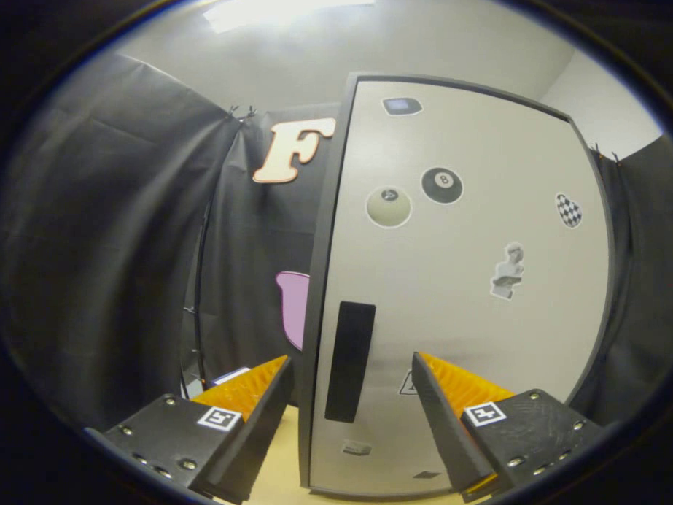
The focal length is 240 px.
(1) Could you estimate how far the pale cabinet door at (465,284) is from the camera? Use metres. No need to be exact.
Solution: 0.18 metres
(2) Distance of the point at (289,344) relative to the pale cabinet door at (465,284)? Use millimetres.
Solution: 594 millimetres
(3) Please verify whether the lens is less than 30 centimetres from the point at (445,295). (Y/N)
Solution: Y
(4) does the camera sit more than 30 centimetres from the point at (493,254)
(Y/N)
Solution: N
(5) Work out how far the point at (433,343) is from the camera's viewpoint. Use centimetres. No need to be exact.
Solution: 17 centimetres
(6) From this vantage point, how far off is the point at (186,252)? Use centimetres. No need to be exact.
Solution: 66 centimetres
